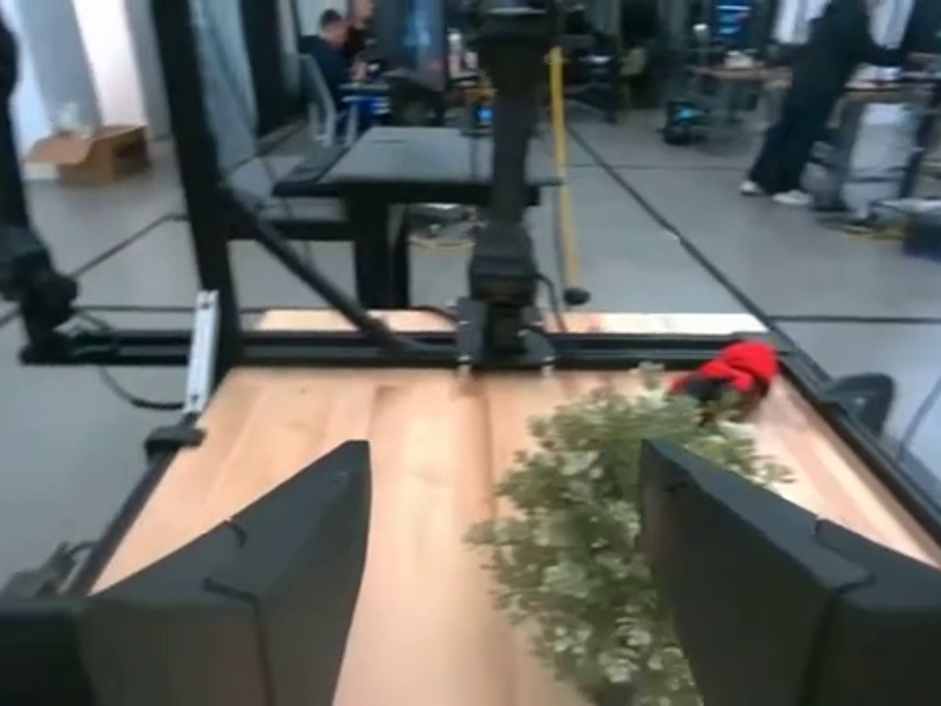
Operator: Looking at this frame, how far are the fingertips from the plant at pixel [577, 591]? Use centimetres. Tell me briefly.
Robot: 24.4 centimetres away.
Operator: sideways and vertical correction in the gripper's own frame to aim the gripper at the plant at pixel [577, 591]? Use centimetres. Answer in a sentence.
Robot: Shift 5.6 centimetres to the right and 17.0 centimetres down.
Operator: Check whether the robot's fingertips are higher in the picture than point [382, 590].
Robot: Yes.
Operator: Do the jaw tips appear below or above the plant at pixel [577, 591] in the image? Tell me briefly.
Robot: In the image, the jaw tips are above the plant at pixel [577, 591].
